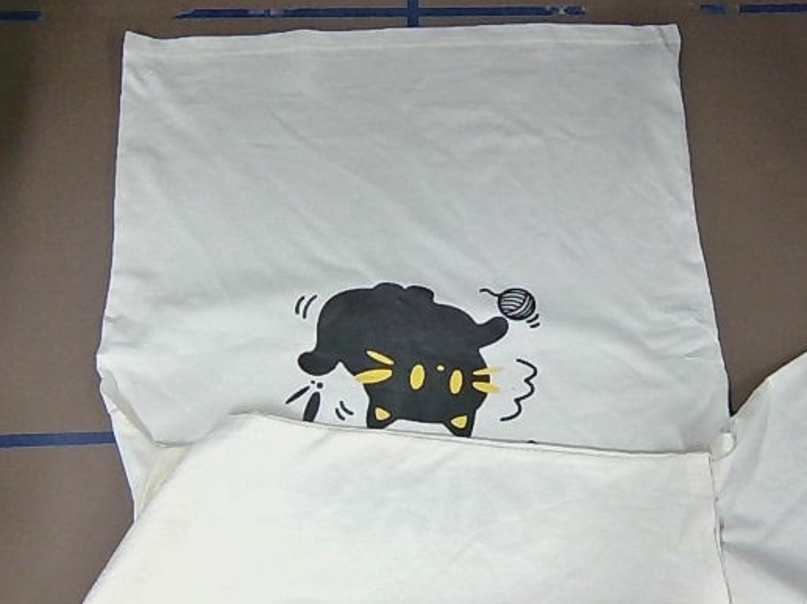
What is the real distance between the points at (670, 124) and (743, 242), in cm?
12.9
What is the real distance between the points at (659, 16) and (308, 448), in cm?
51.7
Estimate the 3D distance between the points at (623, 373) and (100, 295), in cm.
42.3
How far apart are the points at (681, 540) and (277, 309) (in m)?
0.360
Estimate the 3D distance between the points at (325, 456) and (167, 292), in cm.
18.9
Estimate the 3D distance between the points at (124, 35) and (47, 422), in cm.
35.9
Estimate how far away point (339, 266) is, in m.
0.884
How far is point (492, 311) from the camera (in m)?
0.869
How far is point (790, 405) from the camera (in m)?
0.850
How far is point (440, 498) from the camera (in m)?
0.807
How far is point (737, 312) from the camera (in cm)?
88.6
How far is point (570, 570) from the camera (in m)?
0.786
